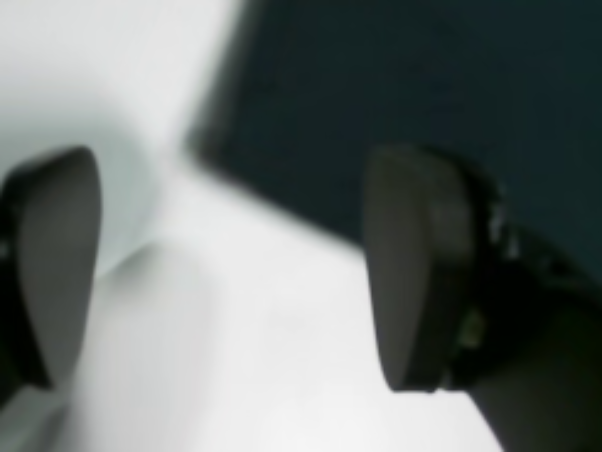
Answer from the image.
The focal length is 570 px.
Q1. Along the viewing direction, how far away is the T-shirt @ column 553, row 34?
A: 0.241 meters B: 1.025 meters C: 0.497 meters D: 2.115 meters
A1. A: 0.241 meters

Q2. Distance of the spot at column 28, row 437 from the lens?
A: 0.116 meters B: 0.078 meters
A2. A: 0.116 meters

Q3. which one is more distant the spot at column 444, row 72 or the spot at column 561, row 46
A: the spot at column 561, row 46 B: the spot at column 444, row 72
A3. A: the spot at column 561, row 46

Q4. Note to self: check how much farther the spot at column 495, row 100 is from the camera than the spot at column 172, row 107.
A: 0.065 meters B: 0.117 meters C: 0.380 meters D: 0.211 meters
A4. A: 0.065 meters

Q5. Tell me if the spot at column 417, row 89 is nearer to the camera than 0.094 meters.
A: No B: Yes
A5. A: No

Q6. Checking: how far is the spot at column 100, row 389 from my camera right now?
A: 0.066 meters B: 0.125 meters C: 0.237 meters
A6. B: 0.125 meters

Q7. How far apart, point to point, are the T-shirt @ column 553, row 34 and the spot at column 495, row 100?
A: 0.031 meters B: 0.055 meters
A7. B: 0.055 meters

